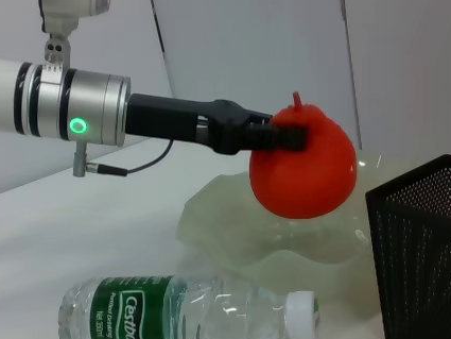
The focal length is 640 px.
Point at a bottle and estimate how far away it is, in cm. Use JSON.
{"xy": [207, 320], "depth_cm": 42.2}
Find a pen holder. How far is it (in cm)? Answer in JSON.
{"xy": [443, 217], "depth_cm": 33.9}
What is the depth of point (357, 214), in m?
0.59
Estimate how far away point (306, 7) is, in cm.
70.6
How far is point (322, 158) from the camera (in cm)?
46.1
